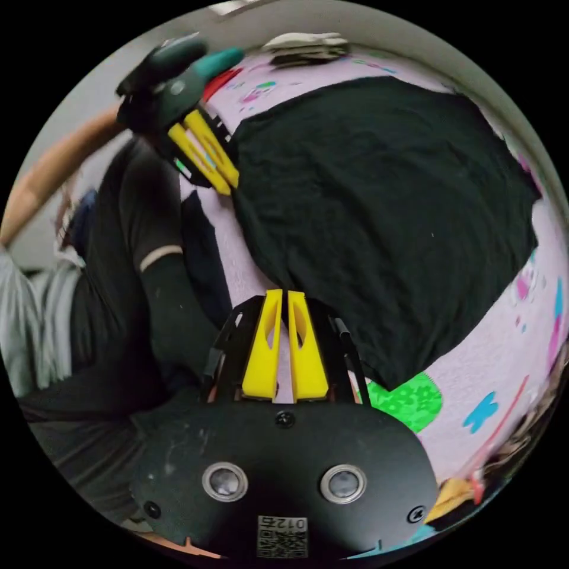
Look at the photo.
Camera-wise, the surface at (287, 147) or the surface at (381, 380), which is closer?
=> The surface at (381, 380)
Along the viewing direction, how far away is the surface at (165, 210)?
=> 24.2 centimetres
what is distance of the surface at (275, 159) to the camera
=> 22.3 centimetres
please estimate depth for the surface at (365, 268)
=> 18.5 centimetres
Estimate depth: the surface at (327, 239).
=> 20.1 centimetres
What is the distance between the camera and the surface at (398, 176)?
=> 16.5 centimetres
